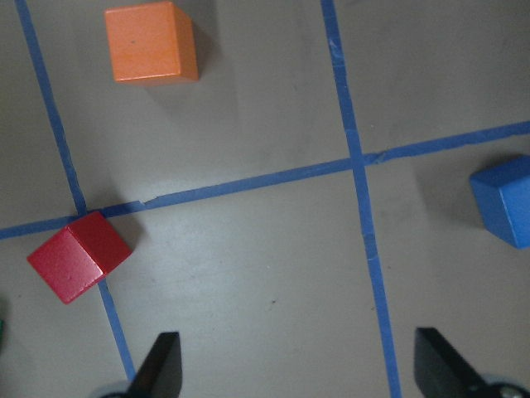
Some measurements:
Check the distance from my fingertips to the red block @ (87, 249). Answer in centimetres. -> 20.7cm
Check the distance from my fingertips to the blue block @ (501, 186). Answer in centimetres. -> 19.5cm
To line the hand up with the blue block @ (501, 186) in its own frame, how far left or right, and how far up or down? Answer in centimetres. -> right: 15.0cm, up: 5.4cm
